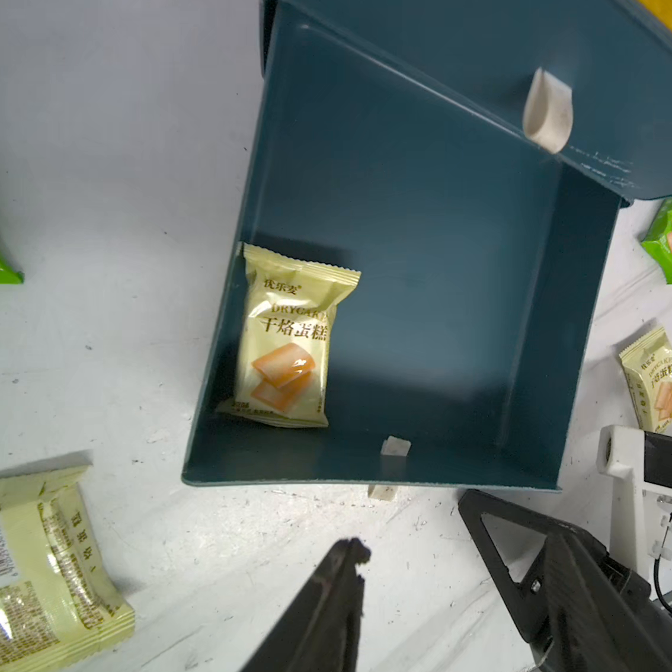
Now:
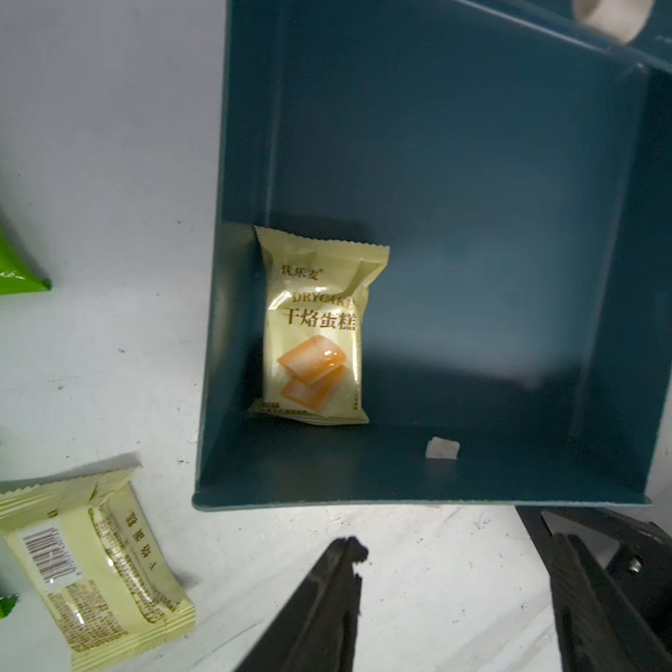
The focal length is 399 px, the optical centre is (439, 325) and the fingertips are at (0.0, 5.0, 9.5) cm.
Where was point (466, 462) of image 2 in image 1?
[412, 461]
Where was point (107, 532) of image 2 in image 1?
[55, 528]
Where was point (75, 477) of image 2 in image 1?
[16, 475]
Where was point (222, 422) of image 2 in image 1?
[200, 416]
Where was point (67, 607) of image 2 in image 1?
out of view
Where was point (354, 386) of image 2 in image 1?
[319, 390]
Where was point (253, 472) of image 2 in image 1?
[228, 460]
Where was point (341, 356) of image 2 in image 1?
[310, 363]
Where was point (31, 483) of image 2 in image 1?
out of view
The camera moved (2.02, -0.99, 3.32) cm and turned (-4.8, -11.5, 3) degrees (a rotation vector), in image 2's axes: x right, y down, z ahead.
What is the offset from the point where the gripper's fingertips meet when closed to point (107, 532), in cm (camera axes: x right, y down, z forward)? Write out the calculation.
Match in image 1: (55, 528)
Lens distortion: small
With the camera's turn undone = (55, 528) rotated by (4.8, 11.5, -3) degrees = (203, 477)
Shift in x = 203 - 107 = 96 px
Pixels from centre = 203 - 439 = -236 px
Depth = (focal length × move right - pixels from centre × move ahead) / shift = (399 × 2.02 - (-236) × 3.32) / 96 = (805.98 - (-783.52)) / 96 = 1589.5 / 96 = 16.6 cm
Right of the camera ≈ -13.9 cm
Down from the camera ≈ 8.1 cm
From the fingertips = (right, down, depth) - fingertips = (-13.9, 8.1, 16.6) - (0.0, 5.0, 9.5) = (-13.9, 3.1, 7.1) cm
If I closed now, would that point be between the fingertips? no
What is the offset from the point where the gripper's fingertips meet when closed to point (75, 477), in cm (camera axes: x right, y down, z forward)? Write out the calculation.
Match in image 1: (16, 475)
Lens distortion: small
With the camera's turn undone = (16, 475) rotated by (4.8, 11.5, -3) degrees = (171, 434)
Shift in x = 171 - 75 = 96 px
Pixels from centre = 171 - 439 = -268 px
Depth = (focal length × move right - pixels from centre × move ahead) / shift = (399 × 2.02 - (-268) × 3.32) / 96 = (805.98 - (-889.76)) / 96 = 1695.74 / 96 = 17.7 cm
Right of the camera ≈ -16.2 cm
Down from the camera ≈ 6.3 cm
From the fingertips = (right, down, depth) - fingertips = (-16.2, 6.3, 17.7) - (0.0, 5.0, 9.5) = (-16.2, 1.3, 8.2) cm
If I closed now, would that point be between the fingertips? no
